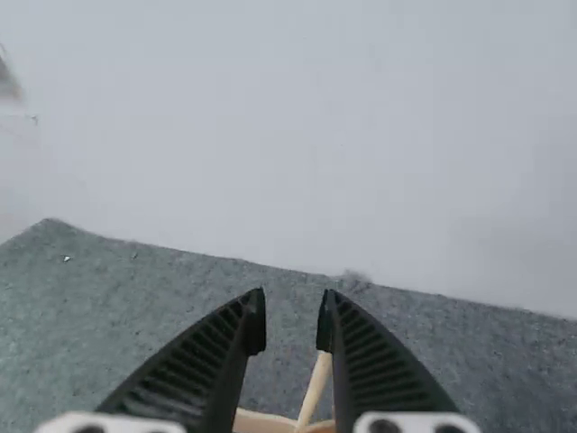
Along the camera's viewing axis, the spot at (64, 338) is 42.9 cm out.
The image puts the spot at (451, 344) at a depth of 36.8 cm.
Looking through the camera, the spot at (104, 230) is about 56.8 cm away.
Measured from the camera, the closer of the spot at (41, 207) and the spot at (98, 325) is the spot at (98, 325).
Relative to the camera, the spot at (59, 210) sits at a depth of 57.2 cm.
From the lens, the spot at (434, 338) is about 37.5 cm away.
